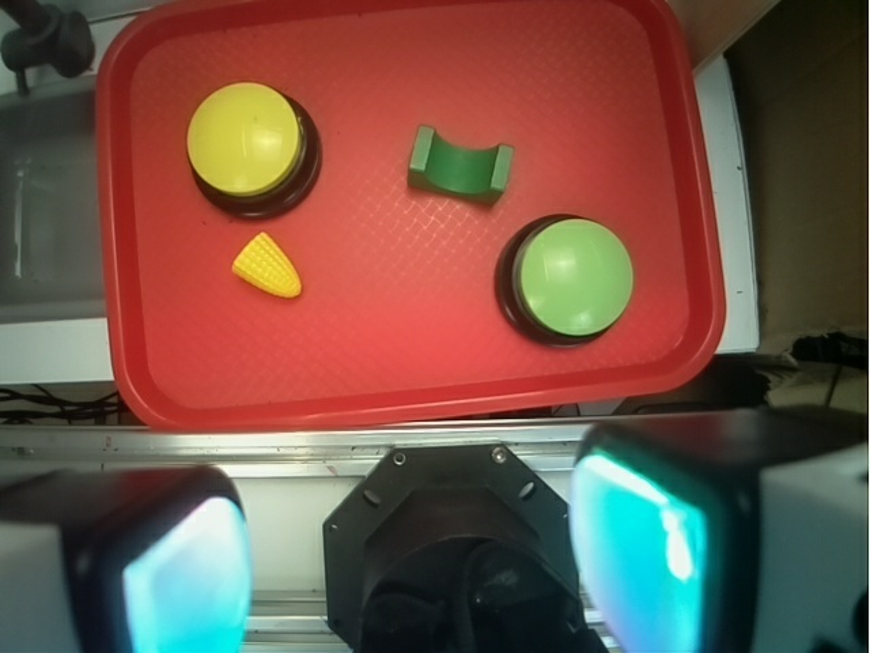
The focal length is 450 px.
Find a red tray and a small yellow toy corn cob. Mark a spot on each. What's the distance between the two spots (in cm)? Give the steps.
Red tray: at (394, 369), depth ≈ 28.6 cm
Small yellow toy corn cob: at (267, 265), depth ≈ 27.0 cm
Gap in the image plane ≈ 10.0 cm
Depth gap = 28.6 - 27.0 = 1.6 cm
Straight-line distance = sqrt(gap in the image plane^2 + depth gap^2) = sqrt(10.0^2 + 1.6^2) = 10.1 cm
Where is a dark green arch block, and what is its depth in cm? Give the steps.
Location: (460, 163)
Edge pixels: (412, 154), (509, 178)
Span in pixels = sqrt((509 - 412)^2 + (178 - 154)^2) = 100 px
Physical span ≈ 5.7 cm
Depth = focal length * physical span / span in pixels = 450 * 5.7 / 100 = 25.6 cm
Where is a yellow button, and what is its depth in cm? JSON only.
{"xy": [246, 132], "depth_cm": 25.4}
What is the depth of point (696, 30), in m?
0.278
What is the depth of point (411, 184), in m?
0.284
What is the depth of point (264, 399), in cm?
28.6
